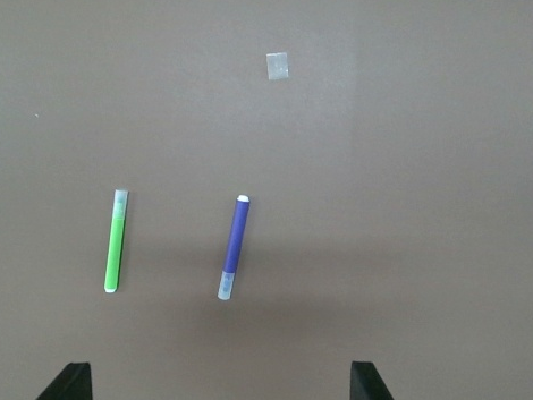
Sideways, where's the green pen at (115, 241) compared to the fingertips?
It comes to 159 mm to the left.
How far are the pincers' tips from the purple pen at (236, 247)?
Looks like 379 mm.
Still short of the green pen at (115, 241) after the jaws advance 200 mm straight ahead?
Yes.
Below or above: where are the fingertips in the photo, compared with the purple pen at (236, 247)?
In the photo, the fingertips are below the purple pen at (236, 247).
